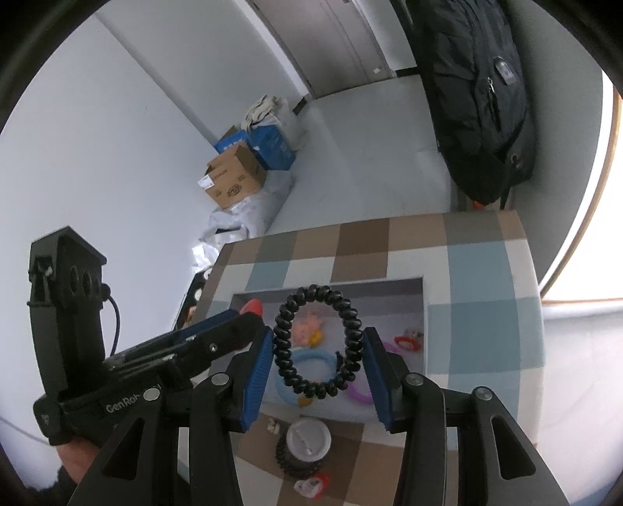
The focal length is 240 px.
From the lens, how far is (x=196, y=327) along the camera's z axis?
16.4 centimetres

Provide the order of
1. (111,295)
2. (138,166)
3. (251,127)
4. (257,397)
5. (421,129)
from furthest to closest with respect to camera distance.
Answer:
(251,127)
(421,129)
(138,166)
(111,295)
(257,397)

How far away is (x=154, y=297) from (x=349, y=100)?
1.965m

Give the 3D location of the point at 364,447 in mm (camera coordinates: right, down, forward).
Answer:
(38, 145, 155)

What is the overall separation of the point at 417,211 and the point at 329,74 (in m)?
1.930

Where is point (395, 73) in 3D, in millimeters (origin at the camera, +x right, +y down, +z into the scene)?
(707, -1800, 1562)

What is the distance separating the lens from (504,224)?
0.627 ft

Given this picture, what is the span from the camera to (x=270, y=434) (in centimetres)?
19.5

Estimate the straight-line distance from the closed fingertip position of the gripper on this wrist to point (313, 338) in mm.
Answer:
93

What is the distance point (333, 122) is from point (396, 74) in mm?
955

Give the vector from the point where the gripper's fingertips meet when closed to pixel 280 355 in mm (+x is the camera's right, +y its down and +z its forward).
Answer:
(-19, 5, -17)

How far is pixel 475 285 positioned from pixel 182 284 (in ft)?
3.779

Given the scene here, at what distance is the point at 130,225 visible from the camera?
0.780 meters

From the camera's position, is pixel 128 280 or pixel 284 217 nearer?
pixel 128 280

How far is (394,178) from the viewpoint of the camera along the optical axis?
3.011 ft

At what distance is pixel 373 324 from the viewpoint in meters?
0.210

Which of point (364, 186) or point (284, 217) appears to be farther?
point (284, 217)

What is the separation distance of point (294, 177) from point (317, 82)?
57.75 inches

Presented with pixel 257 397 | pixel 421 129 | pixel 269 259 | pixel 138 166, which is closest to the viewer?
pixel 257 397

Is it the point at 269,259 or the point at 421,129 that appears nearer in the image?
the point at 269,259

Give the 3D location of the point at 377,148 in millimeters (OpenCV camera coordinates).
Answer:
(300, -619, 1083)

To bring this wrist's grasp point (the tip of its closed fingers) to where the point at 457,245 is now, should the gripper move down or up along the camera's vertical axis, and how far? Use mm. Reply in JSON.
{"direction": "up", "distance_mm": 61}

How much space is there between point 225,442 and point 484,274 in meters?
0.226

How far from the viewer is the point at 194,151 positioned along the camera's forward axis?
3.383 ft

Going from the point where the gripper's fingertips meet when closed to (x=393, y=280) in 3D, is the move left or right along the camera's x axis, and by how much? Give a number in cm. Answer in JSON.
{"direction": "right", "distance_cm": 5.1}

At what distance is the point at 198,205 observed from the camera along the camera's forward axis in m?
1.088

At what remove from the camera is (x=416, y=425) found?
0.176ft
